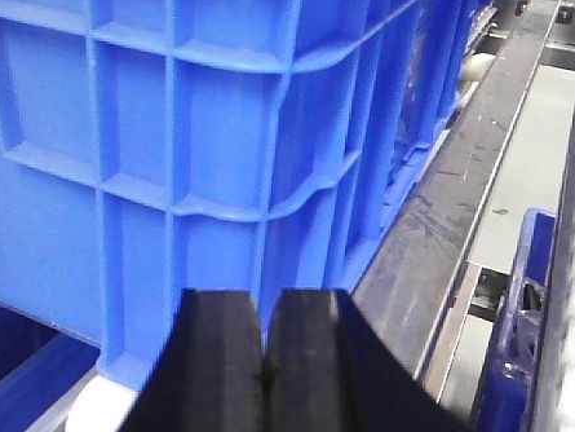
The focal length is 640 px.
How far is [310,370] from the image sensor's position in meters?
0.091

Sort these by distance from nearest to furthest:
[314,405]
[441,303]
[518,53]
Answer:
1. [314,405]
2. [441,303]
3. [518,53]

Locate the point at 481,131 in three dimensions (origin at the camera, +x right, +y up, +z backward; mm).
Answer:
(139, 61, -461)

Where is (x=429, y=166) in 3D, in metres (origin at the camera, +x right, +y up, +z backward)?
(0.093, 0.033, -0.422)

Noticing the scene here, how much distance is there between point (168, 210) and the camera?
7.70 inches

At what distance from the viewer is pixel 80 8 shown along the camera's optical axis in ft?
0.584

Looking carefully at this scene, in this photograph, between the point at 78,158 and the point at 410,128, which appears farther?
the point at 410,128

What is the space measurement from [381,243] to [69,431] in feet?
0.575

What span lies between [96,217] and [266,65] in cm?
9.7

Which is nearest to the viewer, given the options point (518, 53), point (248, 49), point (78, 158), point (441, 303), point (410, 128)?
point (248, 49)

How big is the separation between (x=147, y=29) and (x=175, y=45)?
0.012 metres

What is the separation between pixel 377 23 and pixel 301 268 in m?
0.094

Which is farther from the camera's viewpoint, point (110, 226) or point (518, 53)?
point (518, 53)

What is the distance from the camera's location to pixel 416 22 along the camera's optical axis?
0.286 meters

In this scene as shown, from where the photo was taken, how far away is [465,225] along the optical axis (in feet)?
1.144

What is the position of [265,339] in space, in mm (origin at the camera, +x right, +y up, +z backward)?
(-4, -21, -109)

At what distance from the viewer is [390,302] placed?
301 millimetres

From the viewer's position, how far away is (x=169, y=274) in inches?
8.19

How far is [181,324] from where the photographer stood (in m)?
0.099

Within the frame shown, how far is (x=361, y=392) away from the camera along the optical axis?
0.269ft

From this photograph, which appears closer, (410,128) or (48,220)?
(48,220)

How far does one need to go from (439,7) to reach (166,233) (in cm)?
22.8

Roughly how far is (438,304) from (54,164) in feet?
0.573
